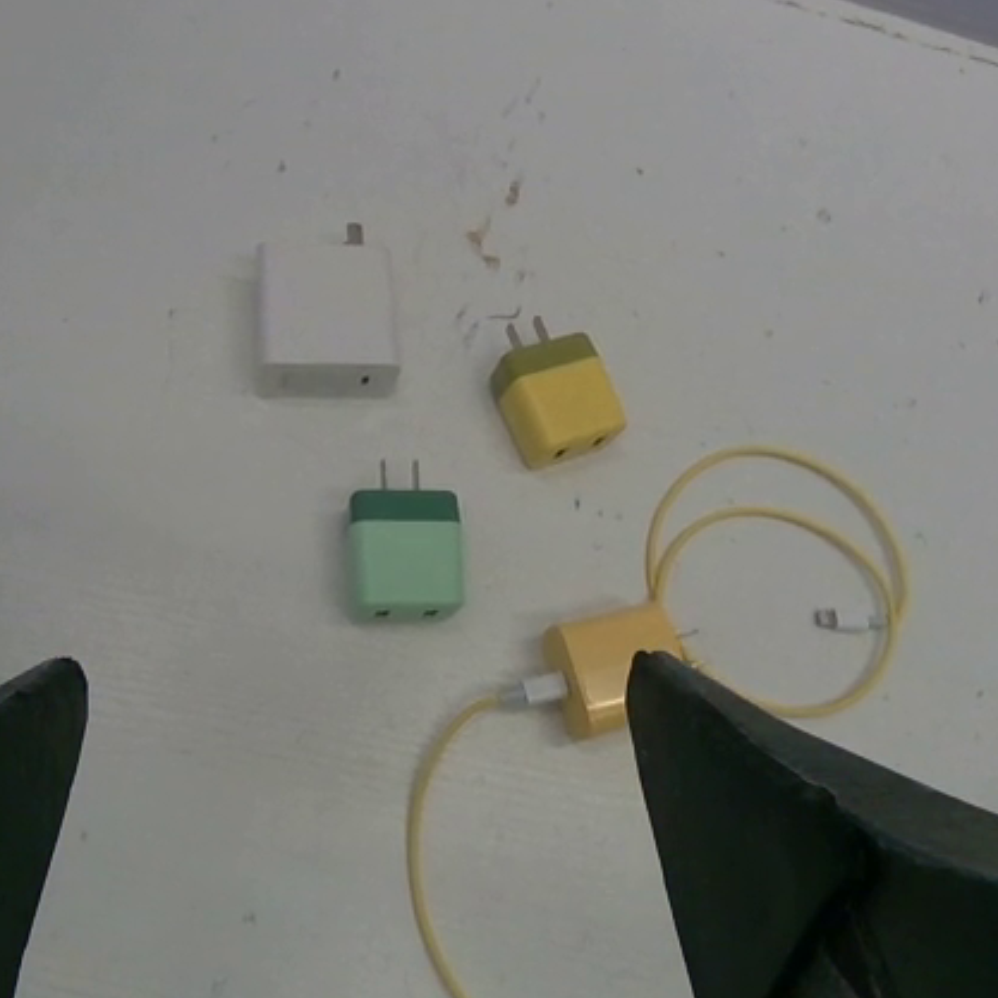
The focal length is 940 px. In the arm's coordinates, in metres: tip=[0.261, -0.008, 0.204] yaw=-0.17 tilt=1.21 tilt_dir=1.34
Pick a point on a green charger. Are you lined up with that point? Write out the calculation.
Green charger: pixel (403, 532)
Spot straight below the gripper: (294, 781)
Offset right in the image ~ 0.034 m
Offset up in the image ~ 0.084 m
Image right, in the arm's axes = (cos(yaw), sin(yaw)) = (cos(-0.17), sin(-0.17)) = (0.986, -0.169)
Image up, in the arm's axes = (-sin(yaw), cos(yaw)) = (0.169, 0.986)
Move = offset right * image right + offset up * image up = 0.034 * (0.986, -0.169) + 0.084 * (0.169, 0.986) = (0.048, 0.077) m
Target = tip + move = (0.261, -0.008) + (0.048, 0.077) = (0.309, 0.069) m
Distance to move = sqrt(0.048**2 + 0.077**2) = 0.091 m
Lined up (within 0.02 m)? 0.091 >= 0.02, so no
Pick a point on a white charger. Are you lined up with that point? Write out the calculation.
White charger: pixel (329, 341)
Spot straight below the gripper: (294, 781)
Offset right in the image ~ 0.006 m
Offset up in the image ~ 0.161 m
Image right, in the arm's axes = (cos(yaw), sin(yaw)) = (cos(-0.17), sin(-0.17)) = (0.986, -0.169)
Image up, in the arm's axes = (-sin(yaw), cos(yaw)) = (0.169, 0.986)
Move = offset right * image right + offset up * image up = 0.006 * (0.986, -0.169) + 0.161 * (0.169, 0.986) = (0.033, 0.158) m
Target = tip + move = (0.261, -0.008) + (0.033, 0.158) = (0.294, 0.150) m
Distance to move = sqrt(0.033**2 + 0.158**2) = 0.161 m
Lined up (within 0.02 m)? 0.161 >= 0.02, so no
